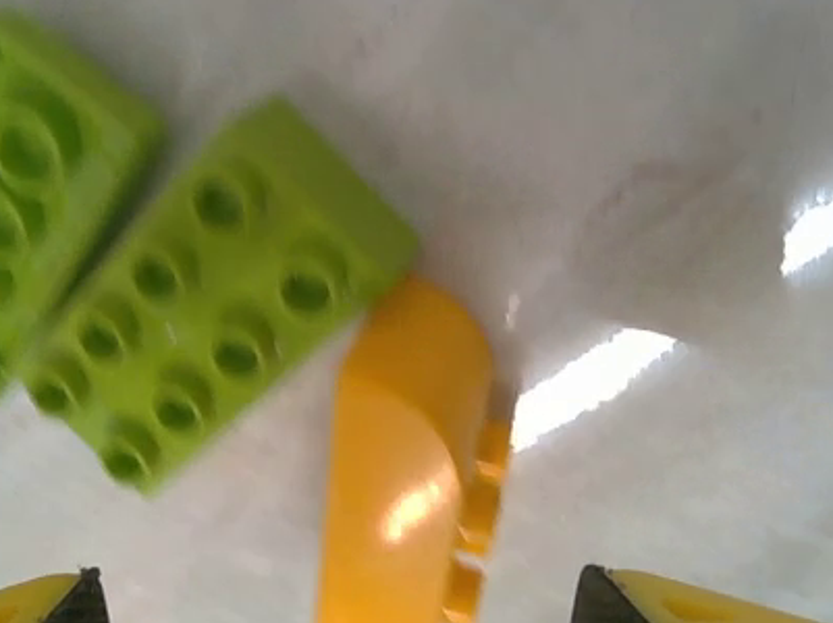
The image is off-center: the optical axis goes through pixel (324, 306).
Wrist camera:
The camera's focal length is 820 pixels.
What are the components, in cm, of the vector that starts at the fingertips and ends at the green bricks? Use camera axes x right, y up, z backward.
[-1.7, 3.4, -2.7]

